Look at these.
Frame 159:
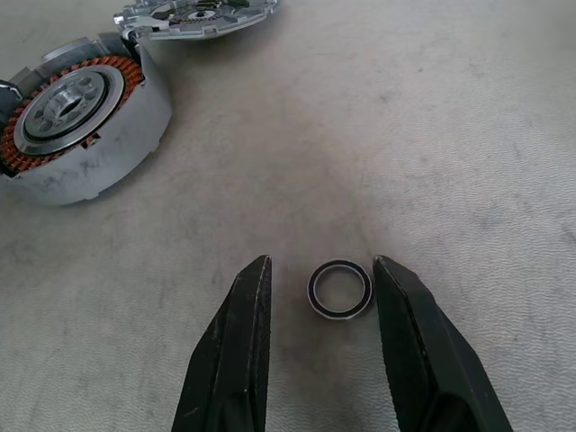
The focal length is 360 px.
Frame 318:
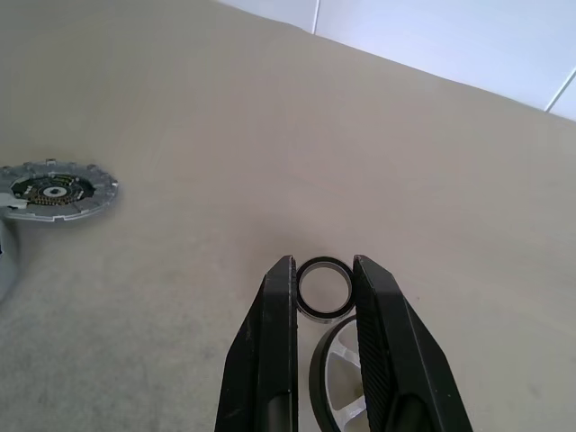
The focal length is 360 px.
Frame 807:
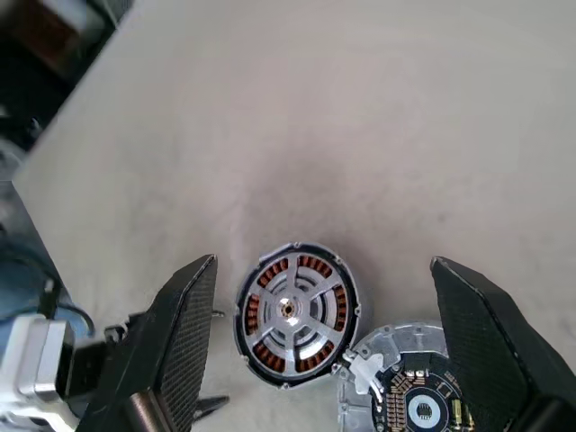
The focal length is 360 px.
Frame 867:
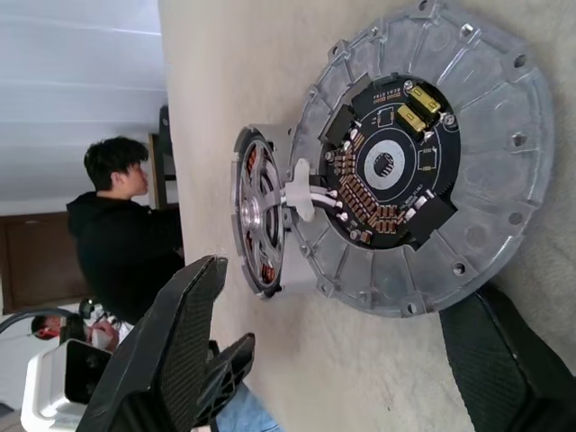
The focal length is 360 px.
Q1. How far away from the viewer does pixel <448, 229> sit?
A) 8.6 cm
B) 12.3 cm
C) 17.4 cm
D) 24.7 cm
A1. A) 8.6 cm

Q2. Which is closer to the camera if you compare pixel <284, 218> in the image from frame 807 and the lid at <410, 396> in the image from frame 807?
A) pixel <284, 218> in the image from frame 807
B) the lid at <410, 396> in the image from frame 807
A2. B) the lid at <410, 396> in the image from frame 807

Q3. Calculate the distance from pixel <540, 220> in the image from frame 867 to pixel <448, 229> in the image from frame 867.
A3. 1.9 cm

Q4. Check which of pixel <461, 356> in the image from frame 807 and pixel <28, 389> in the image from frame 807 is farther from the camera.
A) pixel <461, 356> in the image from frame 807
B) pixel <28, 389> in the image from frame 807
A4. B) pixel <28, 389> in the image from frame 807

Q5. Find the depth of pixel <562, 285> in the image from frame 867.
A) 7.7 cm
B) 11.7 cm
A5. A) 7.7 cm

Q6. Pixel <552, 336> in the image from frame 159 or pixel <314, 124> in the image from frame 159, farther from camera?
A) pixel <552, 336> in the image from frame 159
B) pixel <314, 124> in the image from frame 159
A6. B) pixel <314, 124> in the image from frame 159

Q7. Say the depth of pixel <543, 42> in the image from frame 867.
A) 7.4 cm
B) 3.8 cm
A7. A) 7.4 cm

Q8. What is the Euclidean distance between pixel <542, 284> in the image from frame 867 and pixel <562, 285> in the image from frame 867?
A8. 0.4 cm

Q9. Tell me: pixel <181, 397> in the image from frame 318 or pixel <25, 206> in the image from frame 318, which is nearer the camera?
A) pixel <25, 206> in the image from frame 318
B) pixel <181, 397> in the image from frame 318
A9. B) pixel <181, 397> in the image from frame 318

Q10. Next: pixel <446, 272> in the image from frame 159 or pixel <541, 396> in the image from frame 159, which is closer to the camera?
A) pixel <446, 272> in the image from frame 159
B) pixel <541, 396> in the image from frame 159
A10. B) pixel <541, 396> in the image from frame 159

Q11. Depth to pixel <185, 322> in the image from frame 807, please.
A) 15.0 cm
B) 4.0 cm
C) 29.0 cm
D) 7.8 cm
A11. D) 7.8 cm

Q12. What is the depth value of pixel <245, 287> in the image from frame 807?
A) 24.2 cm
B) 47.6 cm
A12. A) 24.2 cm

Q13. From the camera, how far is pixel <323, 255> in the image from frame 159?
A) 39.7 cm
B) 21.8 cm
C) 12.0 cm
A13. C) 12.0 cm

